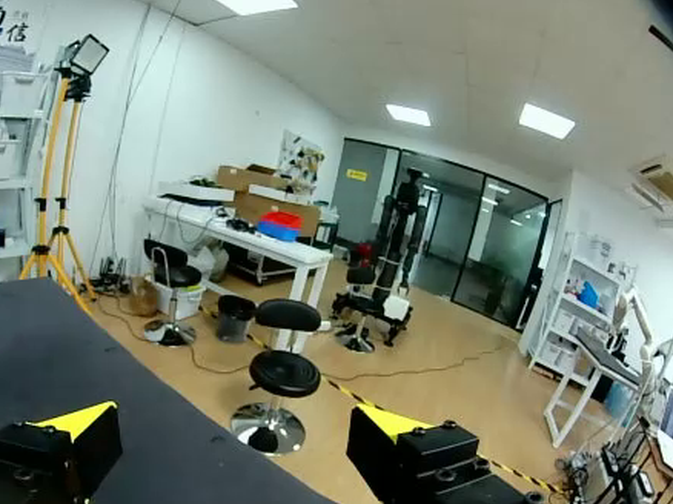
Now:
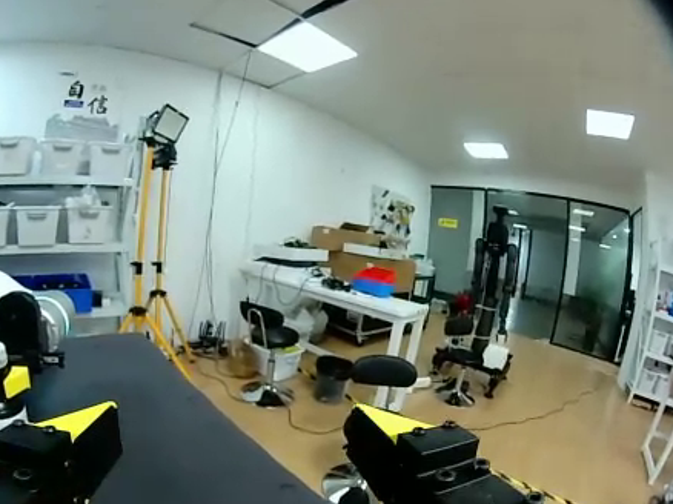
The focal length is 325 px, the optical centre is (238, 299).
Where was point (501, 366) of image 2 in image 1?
[402, 317]
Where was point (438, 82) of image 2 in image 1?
[375, 45]
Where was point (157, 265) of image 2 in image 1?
[61, 200]
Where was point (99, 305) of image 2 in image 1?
[2, 245]
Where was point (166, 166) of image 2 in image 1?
[79, 98]
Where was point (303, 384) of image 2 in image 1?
[204, 323]
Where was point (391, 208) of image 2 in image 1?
[300, 154]
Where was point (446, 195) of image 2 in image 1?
[358, 149]
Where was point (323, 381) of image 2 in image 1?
[225, 321]
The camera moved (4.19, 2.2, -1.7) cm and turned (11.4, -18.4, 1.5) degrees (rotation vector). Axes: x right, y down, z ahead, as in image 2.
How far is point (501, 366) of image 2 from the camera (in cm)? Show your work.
Same point in image 1: (402, 317)
Lens distortion: too large to triangulate
Depth by eye: about 207.0 cm
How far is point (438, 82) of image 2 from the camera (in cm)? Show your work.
Same point in image 1: (375, 45)
Lens distortion: too large to triangulate
Depth by eye: about 192.9 cm
